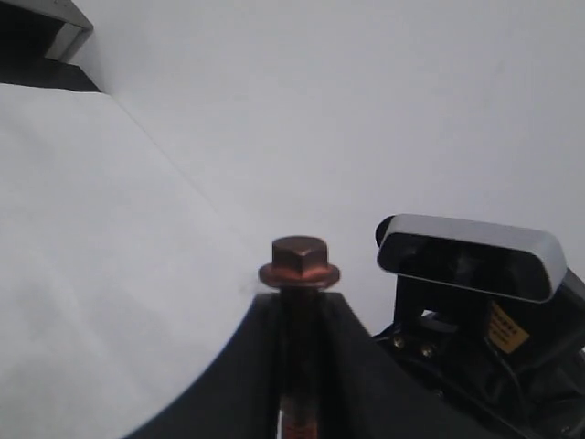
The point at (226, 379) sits 3.0 inches from the camera.
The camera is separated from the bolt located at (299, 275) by 4.1 inches.
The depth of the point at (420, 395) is 2.8 inches.
